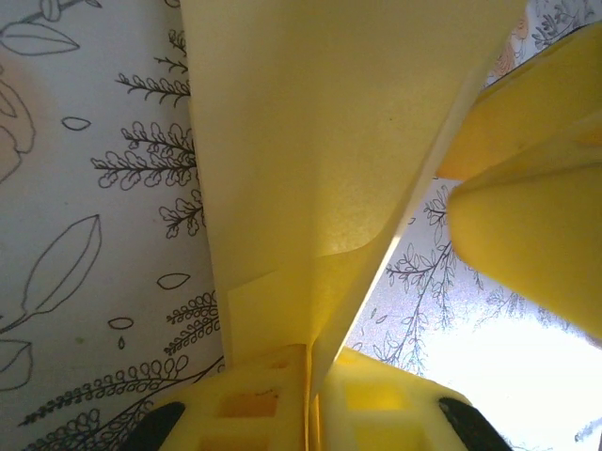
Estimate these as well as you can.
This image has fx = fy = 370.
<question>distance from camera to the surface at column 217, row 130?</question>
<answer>8.9 centimetres</answer>
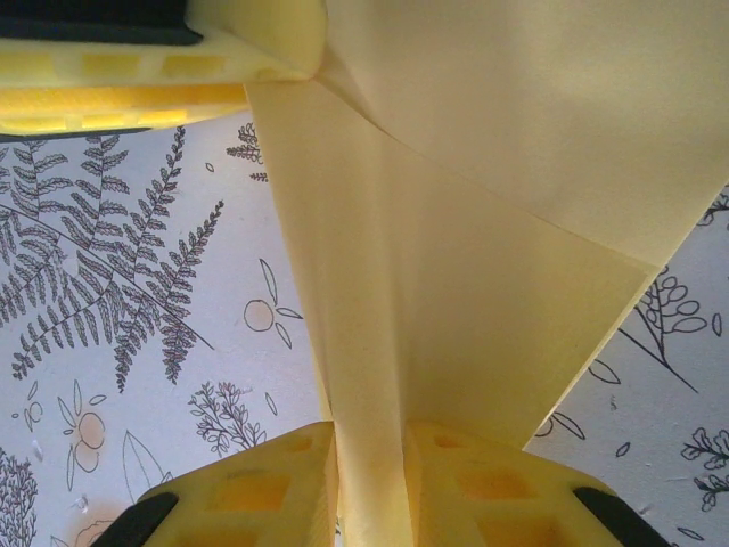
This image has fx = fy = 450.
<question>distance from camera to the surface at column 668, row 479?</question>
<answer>7.9 centimetres</answer>
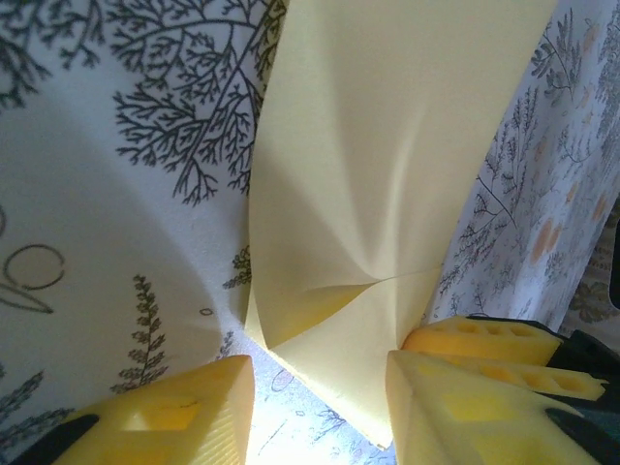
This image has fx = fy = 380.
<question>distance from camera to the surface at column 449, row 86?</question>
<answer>11.6 centimetres</answer>
